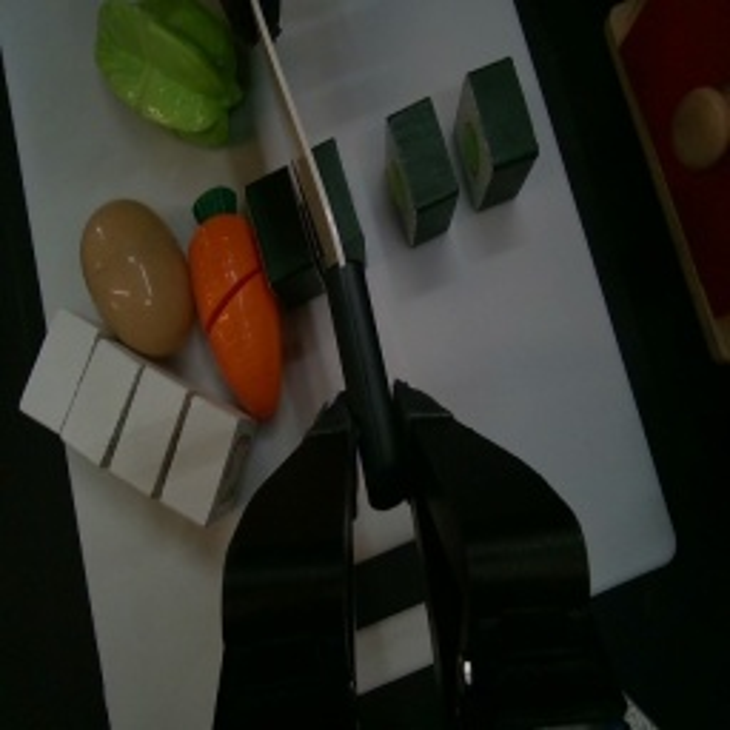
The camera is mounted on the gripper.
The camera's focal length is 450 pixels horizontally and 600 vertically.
What's the depth to pixel [98, 457]? In m, please. No need to be exact. Tell me briefly. Estimated at 0.20 meters.
Can you tell how far pixel [75, 457] is from the camera? In m, please. No need to be exact. Tell me briefly. About 0.24 meters from the camera.
How far from the camera would you say the green leaf is? In m, please. No need to be exact. Answer in a sentence. I'd say 0.22 meters.
Find the knife. Give the pixel, then the depth in m. [369, 372], 0.12 meters
Can you see the tan egg? Yes
